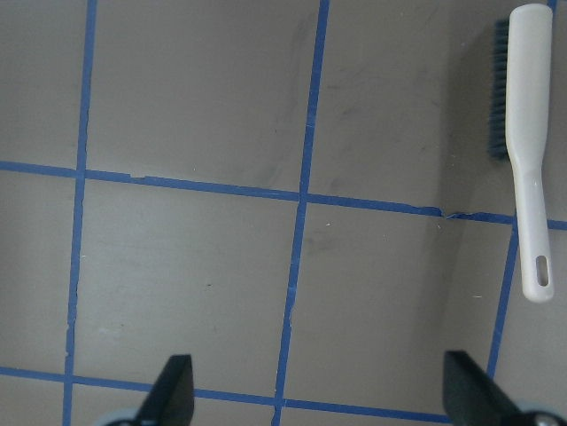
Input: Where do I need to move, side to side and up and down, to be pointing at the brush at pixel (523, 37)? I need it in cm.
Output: 21 cm to the right and 20 cm up to line up with the brush.
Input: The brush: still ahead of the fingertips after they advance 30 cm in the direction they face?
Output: no
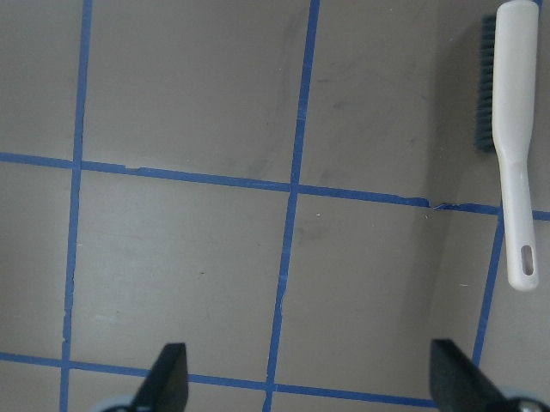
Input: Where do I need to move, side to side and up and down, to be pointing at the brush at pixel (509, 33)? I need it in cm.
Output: 21 cm to the right and 20 cm up to line up with the brush.
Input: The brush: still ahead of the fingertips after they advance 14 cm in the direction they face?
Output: yes
